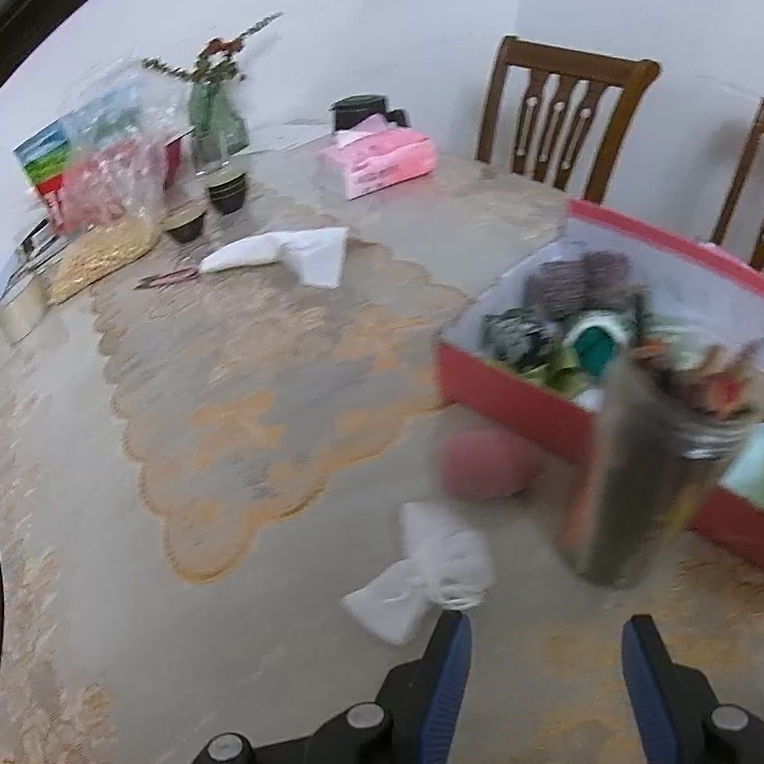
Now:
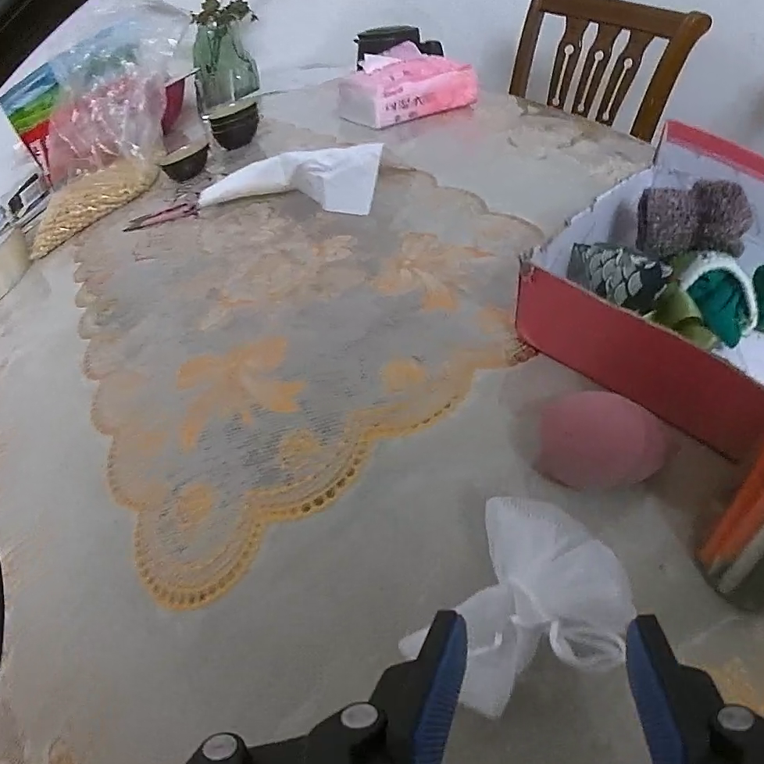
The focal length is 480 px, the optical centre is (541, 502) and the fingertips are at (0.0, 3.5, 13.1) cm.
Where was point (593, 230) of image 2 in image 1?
[502, 301]
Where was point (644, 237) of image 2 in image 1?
[544, 302]
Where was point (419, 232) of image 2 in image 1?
[375, 303]
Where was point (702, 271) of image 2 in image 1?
[582, 329]
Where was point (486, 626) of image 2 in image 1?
[395, 587]
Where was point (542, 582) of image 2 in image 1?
[432, 557]
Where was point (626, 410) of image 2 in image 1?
[499, 443]
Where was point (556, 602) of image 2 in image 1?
[439, 569]
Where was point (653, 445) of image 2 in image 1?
[520, 467]
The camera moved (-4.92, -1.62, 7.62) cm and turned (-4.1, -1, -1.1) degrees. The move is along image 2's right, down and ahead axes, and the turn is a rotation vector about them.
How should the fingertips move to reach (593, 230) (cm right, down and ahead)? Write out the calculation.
Match in image 1: (502, 301)
Lens distortion: too large to triangulate
Depth ≈ 23.6 cm
Right of the camera ≈ 2.9 cm
Down from the camera ≈ -15.2 cm
From the fingertips = (right, down, depth) - fingertips = (2.9, -15.2, 23.6) - (0.0, 3.5, 13.1) = (2.9, -18.7, 10.5) cm
Would the fingertips close on that exact spot? no
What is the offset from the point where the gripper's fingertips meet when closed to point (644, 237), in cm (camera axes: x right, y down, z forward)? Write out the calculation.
Match in image 1: (544, 302)
Lens distortion: too large to triangulate
Depth ≈ 24.1 cm
Right of the camera ≈ 5.9 cm
Down from the camera ≈ -15.2 cm
From the fingertips = (right, down, depth) - fingertips = (5.9, -15.2, 24.1) - (0.0, 3.5, 13.1) = (5.9, -18.7, 11.0) cm
Would the fingertips close on that exact spot? no
